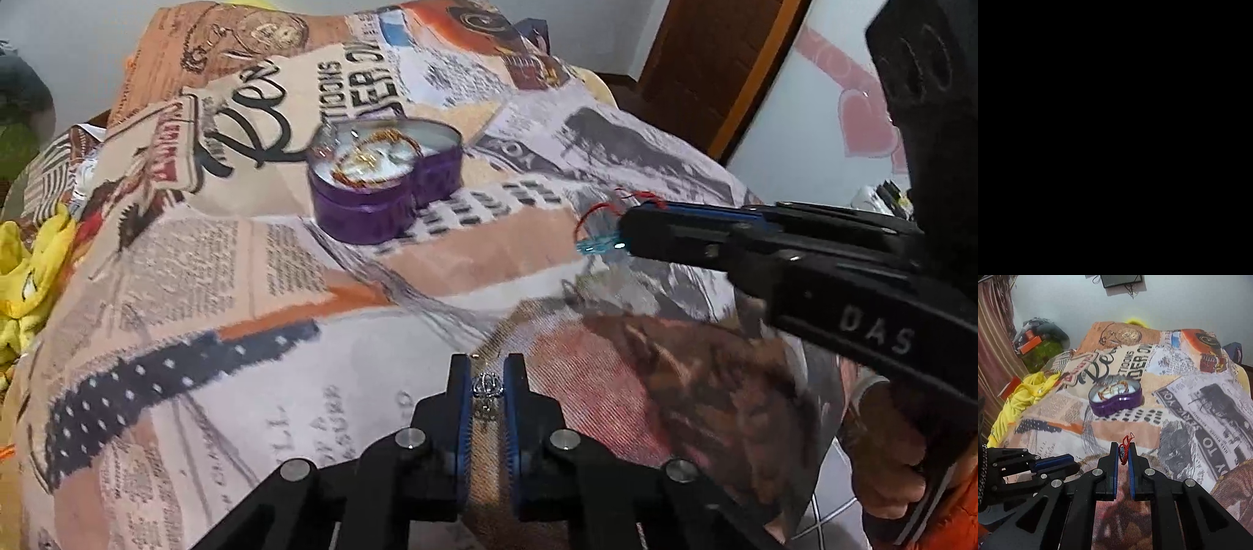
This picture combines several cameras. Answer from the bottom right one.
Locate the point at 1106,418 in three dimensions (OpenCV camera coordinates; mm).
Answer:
(-16, 11, 232)

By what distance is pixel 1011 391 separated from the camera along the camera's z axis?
89.6 cm

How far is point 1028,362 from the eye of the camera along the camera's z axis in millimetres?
1379

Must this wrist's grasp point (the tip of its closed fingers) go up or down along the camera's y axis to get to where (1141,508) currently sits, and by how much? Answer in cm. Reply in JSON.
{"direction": "down", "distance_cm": 7.4}

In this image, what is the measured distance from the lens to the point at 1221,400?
7.56 inches

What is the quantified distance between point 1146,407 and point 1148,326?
1.342m

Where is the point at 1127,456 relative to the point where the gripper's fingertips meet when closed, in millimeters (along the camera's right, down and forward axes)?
(5, 1, -16)

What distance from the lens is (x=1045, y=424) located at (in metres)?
0.221

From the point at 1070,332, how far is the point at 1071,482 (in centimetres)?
183.3

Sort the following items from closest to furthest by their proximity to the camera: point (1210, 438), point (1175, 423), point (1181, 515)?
point (1181, 515) < point (1210, 438) < point (1175, 423)

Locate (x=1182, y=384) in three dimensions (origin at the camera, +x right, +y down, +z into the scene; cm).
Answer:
(14.1, -5.9, 24.4)

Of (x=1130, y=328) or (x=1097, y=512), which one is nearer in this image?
(x=1097, y=512)

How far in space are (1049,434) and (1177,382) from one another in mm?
273

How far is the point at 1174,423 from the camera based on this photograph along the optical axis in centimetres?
18.0

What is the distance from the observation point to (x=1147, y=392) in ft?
0.877

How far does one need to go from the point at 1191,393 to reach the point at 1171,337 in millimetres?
550

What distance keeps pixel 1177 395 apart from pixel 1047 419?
0.257m

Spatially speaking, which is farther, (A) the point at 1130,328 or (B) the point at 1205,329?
(B) the point at 1205,329

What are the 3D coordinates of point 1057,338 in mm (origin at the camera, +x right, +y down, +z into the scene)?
(-784, -988, 1421)

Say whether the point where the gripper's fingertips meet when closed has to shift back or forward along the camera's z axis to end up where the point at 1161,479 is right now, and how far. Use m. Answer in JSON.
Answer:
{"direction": "back", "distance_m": 0.060}

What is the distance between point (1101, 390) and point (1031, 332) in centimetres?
152.5

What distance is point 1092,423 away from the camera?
0.722 ft

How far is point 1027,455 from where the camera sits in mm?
138

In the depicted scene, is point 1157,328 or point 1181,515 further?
point 1157,328

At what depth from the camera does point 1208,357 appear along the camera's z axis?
33.1 centimetres

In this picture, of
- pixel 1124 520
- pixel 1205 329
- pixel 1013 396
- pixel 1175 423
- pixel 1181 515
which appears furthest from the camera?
pixel 1205 329

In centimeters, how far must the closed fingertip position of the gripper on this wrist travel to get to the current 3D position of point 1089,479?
6.2
